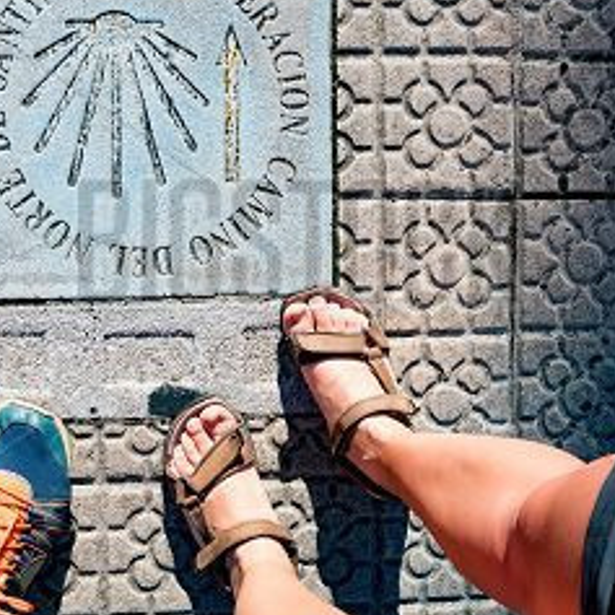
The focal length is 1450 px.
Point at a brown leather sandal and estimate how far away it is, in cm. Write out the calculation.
Position in the image: (361, 351)
Edges: (323, 289), (393, 496)
Apparent size = √((393 − 323)² + (496 − 289)²) = 219 px
True size ≈ 22.4 cm
Depth = focal length × true size ÷ apparent size = 1450 × 22.4 ÷ 219 = 148.3 cm
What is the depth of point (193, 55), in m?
1.502
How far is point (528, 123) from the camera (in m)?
1.524
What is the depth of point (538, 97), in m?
1.523
